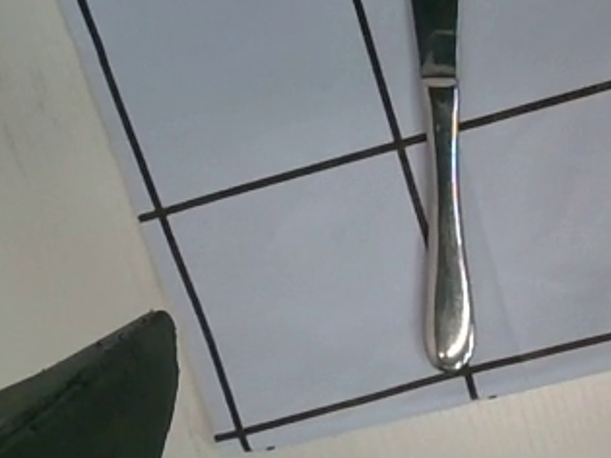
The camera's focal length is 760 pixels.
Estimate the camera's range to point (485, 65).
roughly 9.1 inches
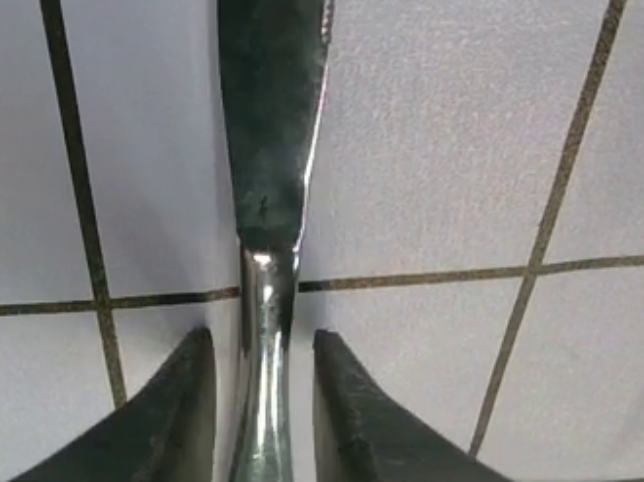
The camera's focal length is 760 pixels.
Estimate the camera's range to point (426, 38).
roughly 4.5 inches
